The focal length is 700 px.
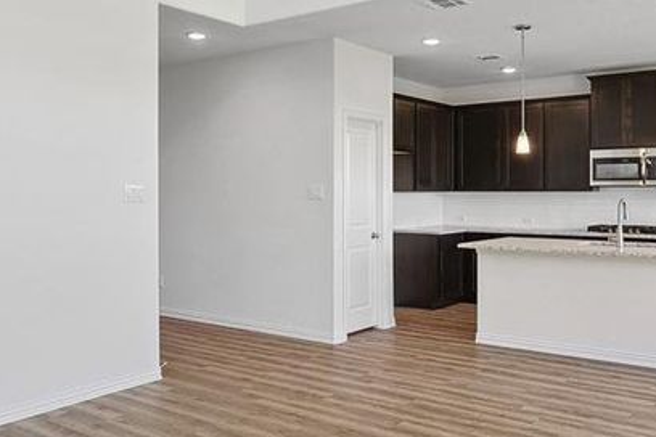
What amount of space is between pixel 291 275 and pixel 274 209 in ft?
2.01

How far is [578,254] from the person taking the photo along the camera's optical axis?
5.42 meters

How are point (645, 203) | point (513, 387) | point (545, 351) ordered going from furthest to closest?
1. point (645, 203)
2. point (545, 351)
3. point (513, 387)

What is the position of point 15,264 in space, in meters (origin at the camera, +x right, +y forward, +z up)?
(-1.80, 4.07, -0.26)

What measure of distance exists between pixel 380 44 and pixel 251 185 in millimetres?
1726

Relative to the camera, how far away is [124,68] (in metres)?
4.60

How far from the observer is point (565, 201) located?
802cm

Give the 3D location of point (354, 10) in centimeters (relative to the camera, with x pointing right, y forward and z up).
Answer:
(19, 495, 149)

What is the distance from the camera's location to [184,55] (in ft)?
21.4

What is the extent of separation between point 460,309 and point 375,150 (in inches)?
90.0

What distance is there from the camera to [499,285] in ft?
19.2

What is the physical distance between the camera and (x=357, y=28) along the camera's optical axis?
18.0ft

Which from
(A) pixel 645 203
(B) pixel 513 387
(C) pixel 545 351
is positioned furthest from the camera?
(A) pixel 645 203

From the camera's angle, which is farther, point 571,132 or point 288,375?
point 571,132

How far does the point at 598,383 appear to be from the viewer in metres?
4.72

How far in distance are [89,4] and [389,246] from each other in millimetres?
3543

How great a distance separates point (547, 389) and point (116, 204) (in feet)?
10.0

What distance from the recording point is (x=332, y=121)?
19.4ft

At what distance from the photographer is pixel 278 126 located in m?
6.25

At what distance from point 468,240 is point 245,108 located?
10.4ft

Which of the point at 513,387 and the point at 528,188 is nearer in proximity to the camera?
the point at 513,387

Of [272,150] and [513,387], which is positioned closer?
[513,387]

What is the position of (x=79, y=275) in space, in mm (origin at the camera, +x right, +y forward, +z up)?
(-1553, 4415, -352)
